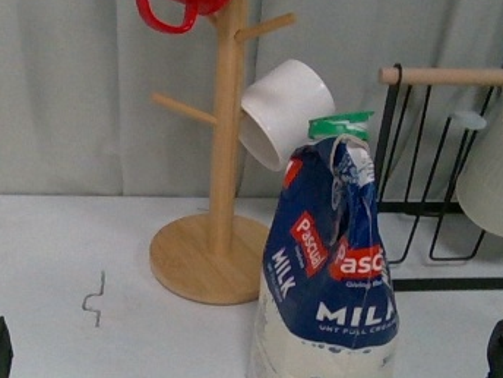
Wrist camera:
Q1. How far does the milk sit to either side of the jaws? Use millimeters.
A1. right 61

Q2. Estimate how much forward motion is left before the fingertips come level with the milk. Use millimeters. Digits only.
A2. 146

